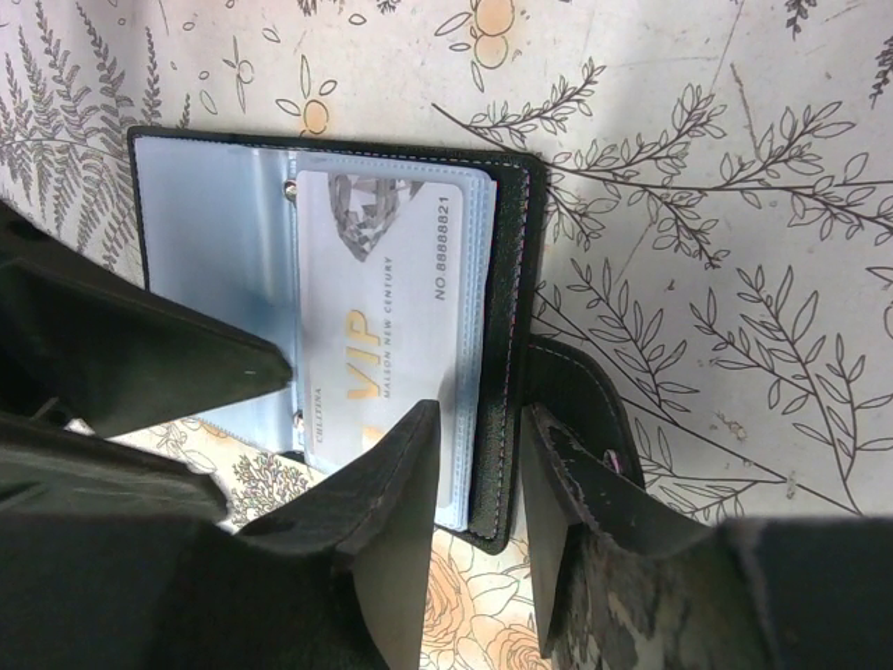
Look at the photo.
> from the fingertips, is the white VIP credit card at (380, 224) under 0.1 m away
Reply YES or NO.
YES.
